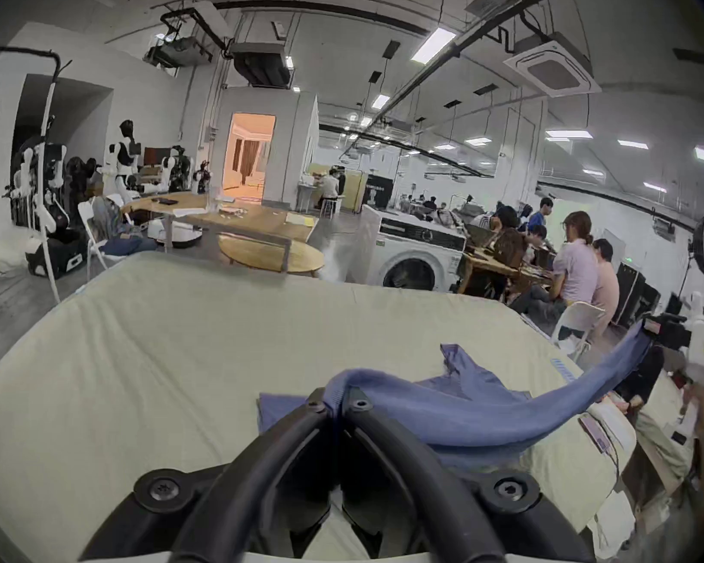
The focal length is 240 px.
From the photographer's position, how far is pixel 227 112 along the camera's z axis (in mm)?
4494

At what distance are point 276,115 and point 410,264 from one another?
5.501 metres

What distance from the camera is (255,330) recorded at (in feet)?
1.968

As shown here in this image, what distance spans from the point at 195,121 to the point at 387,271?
5557 mm

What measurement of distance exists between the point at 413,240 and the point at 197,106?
224.19 inches

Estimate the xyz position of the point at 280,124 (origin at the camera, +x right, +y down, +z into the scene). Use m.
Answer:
(-1.642, -3.752, 4.885)

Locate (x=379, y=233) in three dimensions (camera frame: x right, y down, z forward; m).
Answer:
(0.153, -0.266, 1.331)

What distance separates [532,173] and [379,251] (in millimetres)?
6771

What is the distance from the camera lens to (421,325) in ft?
2.798

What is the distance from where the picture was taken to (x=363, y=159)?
7118mm

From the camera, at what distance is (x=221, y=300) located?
679mm

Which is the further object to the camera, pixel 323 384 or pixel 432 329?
pixel 432 329

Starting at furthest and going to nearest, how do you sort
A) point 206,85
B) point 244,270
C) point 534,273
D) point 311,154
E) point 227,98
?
point 311,154 > point 227,98 > point 206,85 > point 534,273 > point 244,270

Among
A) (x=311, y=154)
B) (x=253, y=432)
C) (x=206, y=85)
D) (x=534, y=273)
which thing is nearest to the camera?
(x=253, y=432)

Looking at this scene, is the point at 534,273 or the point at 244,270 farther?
the point at 534,273

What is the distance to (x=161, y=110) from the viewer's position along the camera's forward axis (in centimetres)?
315.3

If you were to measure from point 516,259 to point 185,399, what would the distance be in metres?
1.887

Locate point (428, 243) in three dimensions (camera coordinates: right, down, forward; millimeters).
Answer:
(449, -220, 1391)

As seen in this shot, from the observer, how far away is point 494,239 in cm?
173.1

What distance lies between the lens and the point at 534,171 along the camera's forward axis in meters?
5.164

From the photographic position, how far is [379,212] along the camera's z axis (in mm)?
1379

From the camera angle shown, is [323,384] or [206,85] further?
[206,85]

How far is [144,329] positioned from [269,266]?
972 mm
